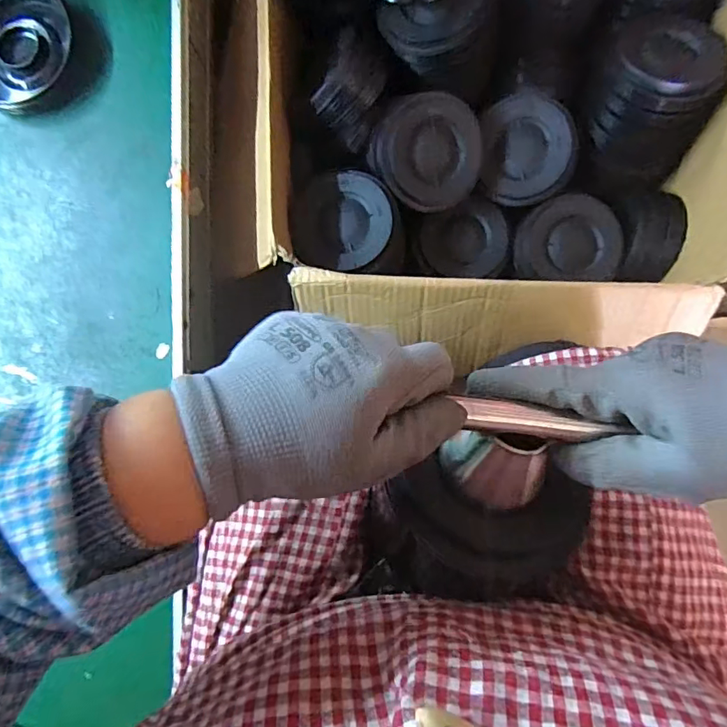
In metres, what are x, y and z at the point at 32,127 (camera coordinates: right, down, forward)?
(-0.330, -0.236, 0.495)

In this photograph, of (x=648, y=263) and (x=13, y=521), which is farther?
(x=648, y=263)

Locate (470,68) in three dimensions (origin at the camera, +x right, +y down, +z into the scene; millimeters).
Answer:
(120, -330, 565)

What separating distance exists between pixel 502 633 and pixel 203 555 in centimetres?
24.1

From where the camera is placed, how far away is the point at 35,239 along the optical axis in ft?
1.61

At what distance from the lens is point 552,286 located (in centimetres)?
49.1

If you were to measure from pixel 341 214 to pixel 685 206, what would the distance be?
0.39 metres

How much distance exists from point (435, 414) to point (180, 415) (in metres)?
0.11

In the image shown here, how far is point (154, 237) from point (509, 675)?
0.46 m

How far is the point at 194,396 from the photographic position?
0.660 feet

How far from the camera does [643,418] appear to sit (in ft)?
0.79

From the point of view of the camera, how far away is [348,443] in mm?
208

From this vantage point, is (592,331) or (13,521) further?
(592,331)

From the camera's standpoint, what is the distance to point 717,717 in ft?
0.69

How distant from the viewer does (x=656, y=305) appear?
1.631 feet

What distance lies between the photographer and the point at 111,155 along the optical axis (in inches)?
19.25

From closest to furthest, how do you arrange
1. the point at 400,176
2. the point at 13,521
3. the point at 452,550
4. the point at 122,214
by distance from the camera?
the point at 13,521 < the point at 452,550 < the point at 122,214 < the point at 400,176

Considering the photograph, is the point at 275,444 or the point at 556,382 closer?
the point at 275,444

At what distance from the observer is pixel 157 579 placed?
19.7 centimetres

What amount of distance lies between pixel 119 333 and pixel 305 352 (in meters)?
0.34

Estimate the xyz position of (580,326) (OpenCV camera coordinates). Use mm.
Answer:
(215, -37, 507)

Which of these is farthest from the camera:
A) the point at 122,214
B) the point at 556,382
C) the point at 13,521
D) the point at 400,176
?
the point at 400,176

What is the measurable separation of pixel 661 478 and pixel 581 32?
0.57 m
